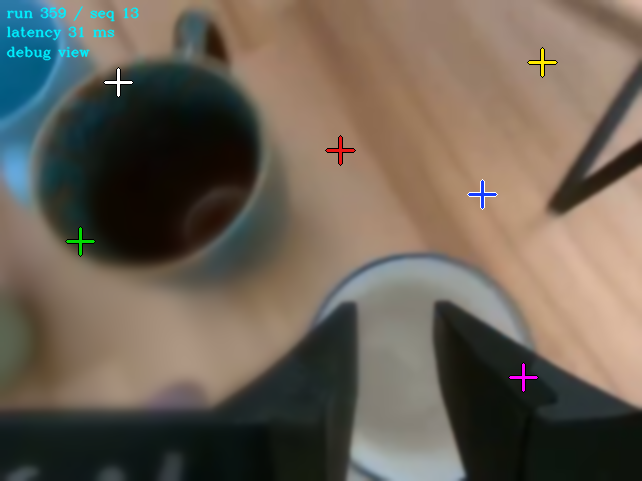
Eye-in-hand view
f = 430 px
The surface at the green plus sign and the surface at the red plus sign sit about 17 centimeters from each other.
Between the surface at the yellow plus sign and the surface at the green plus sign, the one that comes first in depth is the surface at the green plus sign.
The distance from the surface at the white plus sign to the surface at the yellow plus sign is 28 centimeters.
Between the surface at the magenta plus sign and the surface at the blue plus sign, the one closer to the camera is the surface at the magenta plus sign.
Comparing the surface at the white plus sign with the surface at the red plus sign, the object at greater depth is the surface at the red plus sign.
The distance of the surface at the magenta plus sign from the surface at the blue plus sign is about 23 centimeters.
